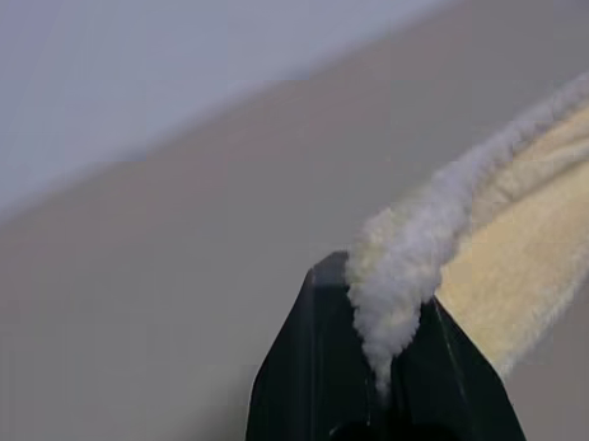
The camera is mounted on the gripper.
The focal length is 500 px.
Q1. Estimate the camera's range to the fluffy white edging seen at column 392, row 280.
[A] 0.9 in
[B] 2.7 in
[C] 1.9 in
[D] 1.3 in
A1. [B]

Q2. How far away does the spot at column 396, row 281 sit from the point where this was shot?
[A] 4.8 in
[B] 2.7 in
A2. [B]

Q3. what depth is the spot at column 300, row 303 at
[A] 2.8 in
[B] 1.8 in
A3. [A]

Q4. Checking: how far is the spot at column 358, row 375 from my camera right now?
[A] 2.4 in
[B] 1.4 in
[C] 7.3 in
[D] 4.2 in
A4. [A]

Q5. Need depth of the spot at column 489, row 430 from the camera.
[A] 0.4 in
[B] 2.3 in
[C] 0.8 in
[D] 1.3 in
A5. [B]

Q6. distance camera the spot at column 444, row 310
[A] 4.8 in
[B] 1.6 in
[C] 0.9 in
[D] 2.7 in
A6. [D]

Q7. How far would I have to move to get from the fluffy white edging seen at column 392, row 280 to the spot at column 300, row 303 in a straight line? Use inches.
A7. 0.5 in

